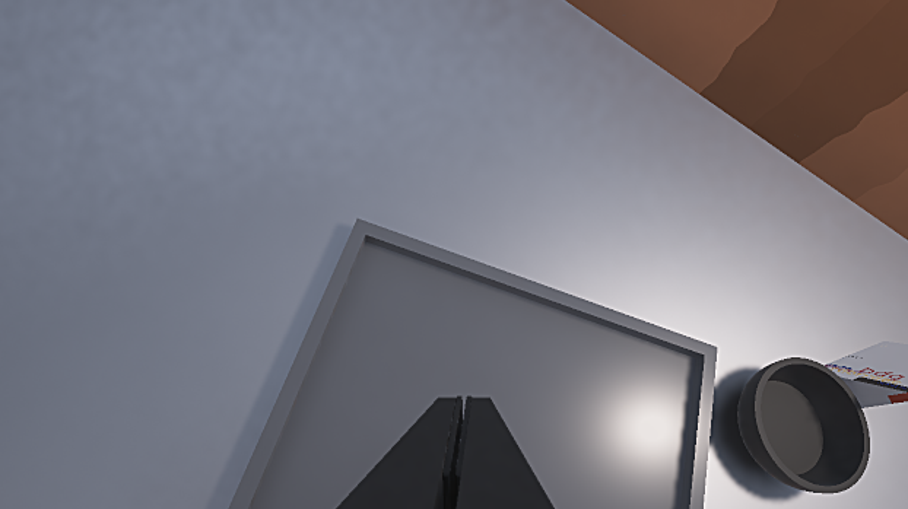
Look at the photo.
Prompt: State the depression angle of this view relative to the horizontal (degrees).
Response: 65

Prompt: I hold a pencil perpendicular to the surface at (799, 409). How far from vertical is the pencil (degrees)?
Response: 0

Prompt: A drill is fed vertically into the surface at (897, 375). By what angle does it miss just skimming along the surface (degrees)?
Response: 24

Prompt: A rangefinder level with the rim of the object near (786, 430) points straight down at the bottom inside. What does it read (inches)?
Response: 1

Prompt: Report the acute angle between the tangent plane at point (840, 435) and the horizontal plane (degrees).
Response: 72

